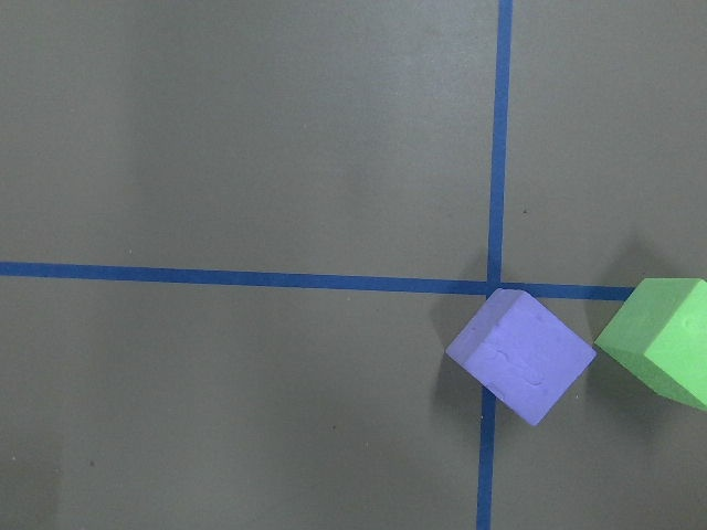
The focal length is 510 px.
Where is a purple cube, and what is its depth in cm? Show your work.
Location: (514, 347)
Edge pixels: (476, 313), (565, 390)
Span in pixels = √((565 − 476)² + (390 − 313)²) = 118 px
Actual span ≈ 7.4 cm
Distance = focal length × actual span ÷ span in pixels = 510 × 7.4 ÷ 118 = 32.0 cm
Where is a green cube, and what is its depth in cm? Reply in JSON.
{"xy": [656, 334], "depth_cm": 31.1}
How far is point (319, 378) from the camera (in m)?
0.365
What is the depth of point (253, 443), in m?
0.364
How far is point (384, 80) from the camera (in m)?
0.369
